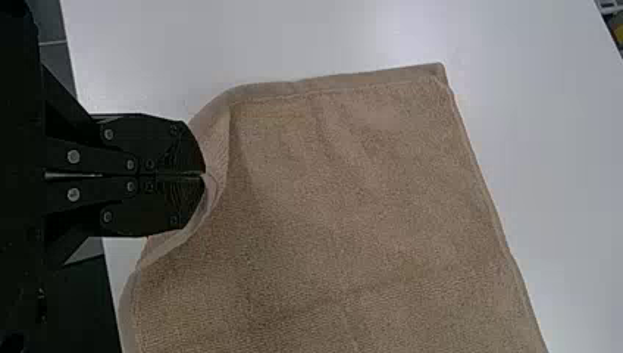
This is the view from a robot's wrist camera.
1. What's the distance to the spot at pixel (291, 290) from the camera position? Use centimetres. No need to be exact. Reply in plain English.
The spot at pixel (291, 290) has a depth from the camera of 25 cm.
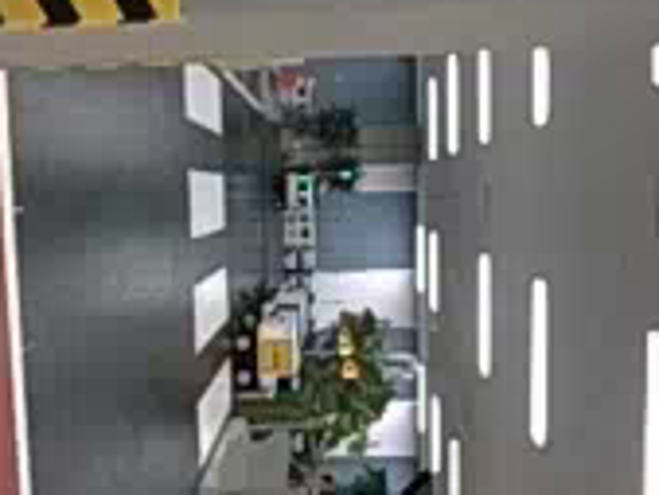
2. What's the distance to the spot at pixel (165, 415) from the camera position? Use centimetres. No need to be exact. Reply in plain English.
The spot at pixel (165, 415) has a depth from the camera of 552 cm.
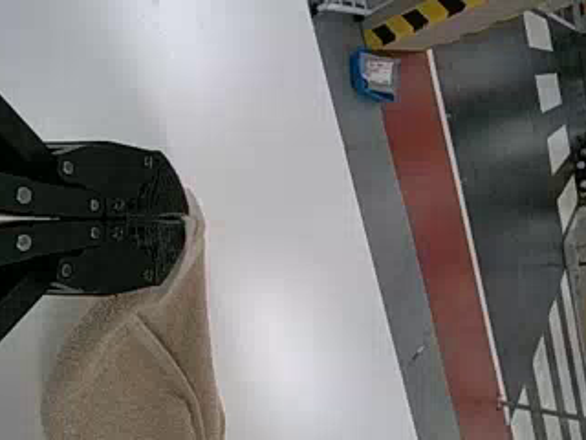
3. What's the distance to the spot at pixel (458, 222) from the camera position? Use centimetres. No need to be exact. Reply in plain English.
The spot at pixel (458, 222) has a depth from the camera of 286 cm.
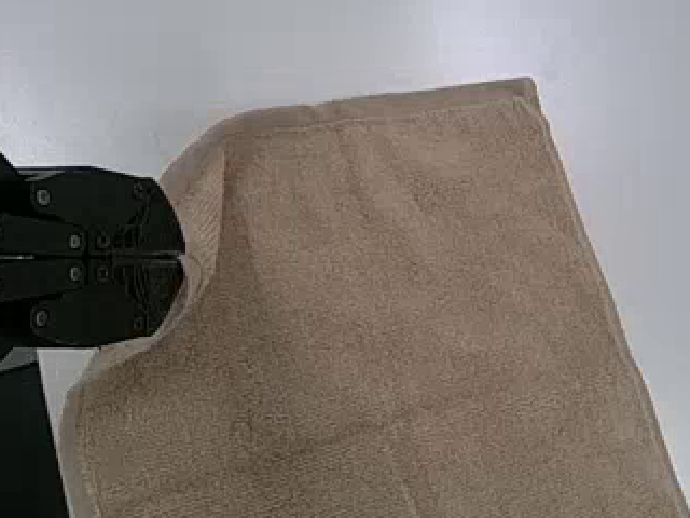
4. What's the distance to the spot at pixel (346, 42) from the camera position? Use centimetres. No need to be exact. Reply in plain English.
The spot at pixel (346, 42) has a depth from the camera of 31 cm.
